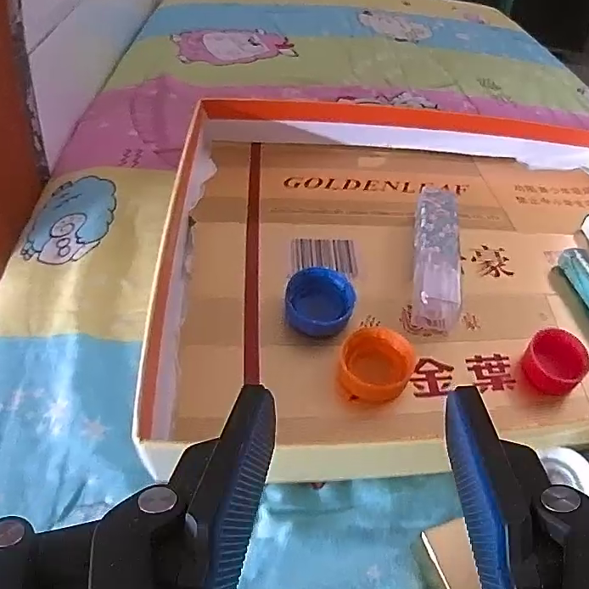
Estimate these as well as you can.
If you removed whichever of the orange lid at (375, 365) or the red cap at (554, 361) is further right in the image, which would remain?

the orange lid

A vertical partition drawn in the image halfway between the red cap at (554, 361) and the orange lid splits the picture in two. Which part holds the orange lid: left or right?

left

